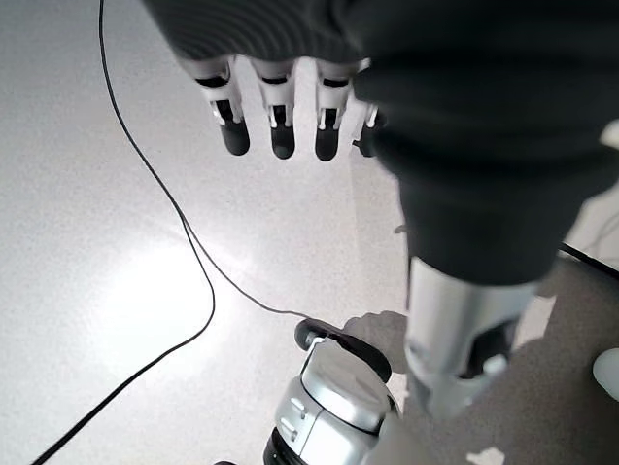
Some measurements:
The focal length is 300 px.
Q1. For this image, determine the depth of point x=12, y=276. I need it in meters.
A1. 0.595 meters

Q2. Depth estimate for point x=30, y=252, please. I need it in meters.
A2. 0.614 meters

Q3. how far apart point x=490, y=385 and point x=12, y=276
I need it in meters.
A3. 0.973 meters

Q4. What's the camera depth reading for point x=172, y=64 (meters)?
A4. 0.776 meters

